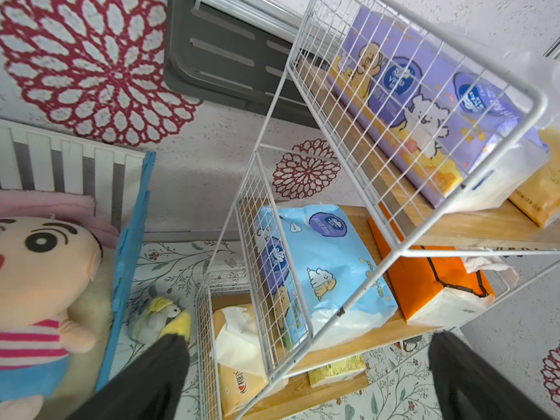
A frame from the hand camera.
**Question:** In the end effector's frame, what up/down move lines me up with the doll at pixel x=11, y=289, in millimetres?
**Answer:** You'd move 90 millimetres down.

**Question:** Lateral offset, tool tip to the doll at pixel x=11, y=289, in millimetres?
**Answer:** From here, 269 millimetres left.

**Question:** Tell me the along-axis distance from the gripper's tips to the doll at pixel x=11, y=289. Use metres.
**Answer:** 0.115 metres or so.

